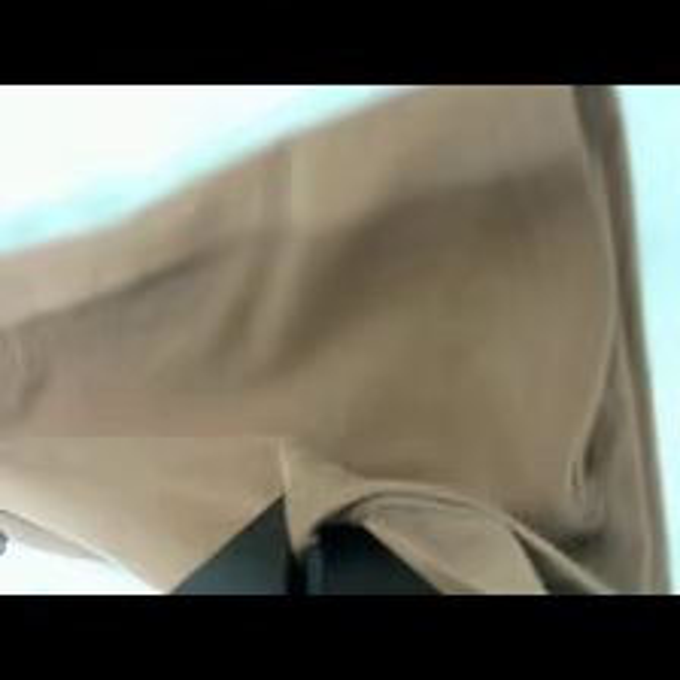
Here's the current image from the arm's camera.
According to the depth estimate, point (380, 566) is 0.142 m from the camera.
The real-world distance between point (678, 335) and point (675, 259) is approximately 0.021 m.
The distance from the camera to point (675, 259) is 0.185 m.
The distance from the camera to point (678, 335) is 0.190 m.
